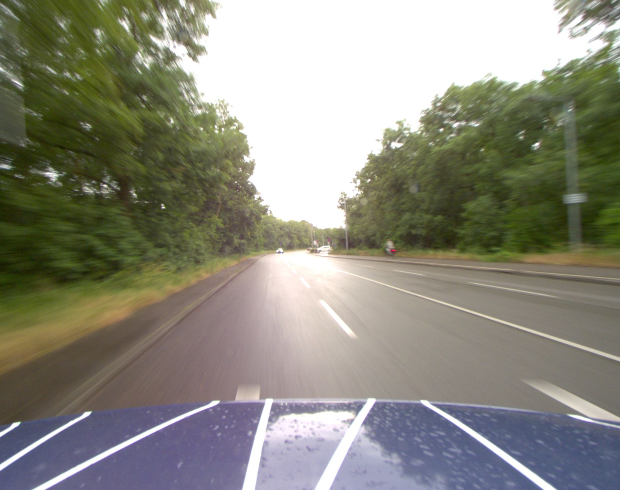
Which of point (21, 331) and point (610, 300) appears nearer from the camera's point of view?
point (21, 331)

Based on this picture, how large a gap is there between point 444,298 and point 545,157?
531 inches

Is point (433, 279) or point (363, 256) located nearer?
point (433, 279)

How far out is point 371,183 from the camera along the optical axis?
4288cm

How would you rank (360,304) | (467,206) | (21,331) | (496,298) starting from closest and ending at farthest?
(21,331) < (360,304) < (496,298) < (467,206)

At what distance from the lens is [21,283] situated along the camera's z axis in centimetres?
788

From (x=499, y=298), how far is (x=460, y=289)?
1639mm

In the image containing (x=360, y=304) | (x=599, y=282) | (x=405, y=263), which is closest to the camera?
(x=360, y=304)

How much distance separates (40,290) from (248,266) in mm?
16131

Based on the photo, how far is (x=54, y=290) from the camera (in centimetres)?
720

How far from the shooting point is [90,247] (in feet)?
31.2

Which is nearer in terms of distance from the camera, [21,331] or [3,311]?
[21,331]

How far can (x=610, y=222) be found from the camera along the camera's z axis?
50.5ft

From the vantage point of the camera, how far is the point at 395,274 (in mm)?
16208

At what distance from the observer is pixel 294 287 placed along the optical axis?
39.2 feet

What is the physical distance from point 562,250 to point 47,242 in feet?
75.2

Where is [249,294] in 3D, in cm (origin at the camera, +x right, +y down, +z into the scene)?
(-212, 170, 1018)

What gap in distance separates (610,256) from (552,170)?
5.44m

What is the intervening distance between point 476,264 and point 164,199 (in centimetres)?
1811

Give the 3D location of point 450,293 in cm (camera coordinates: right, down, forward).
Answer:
(430, 151, 1017)

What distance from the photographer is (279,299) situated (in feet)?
31.0

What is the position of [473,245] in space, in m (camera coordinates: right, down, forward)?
(12.80, 0.06, 26.32)

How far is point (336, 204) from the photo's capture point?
5767cm
